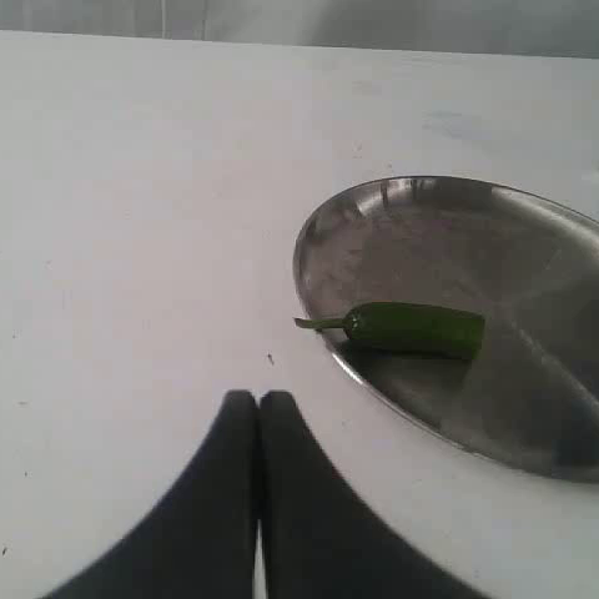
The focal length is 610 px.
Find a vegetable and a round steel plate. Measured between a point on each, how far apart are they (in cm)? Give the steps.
Vegetable: pixel (413, 327), depth ≈ 32.4 cm
Round steel plate: pixel (552, 276), depth ≈ 40.8 cm
Gap across the image ≈ 11.6 cm
Depth gap = 40.8 - 32.4 = 8.4 cm
Total distance = √(gap across the image² + depth gap²) = √(11.6² + 8.4²) = 14.3 cm
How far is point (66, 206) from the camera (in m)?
0.41
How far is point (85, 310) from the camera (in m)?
0.33
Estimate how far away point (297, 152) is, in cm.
51.2
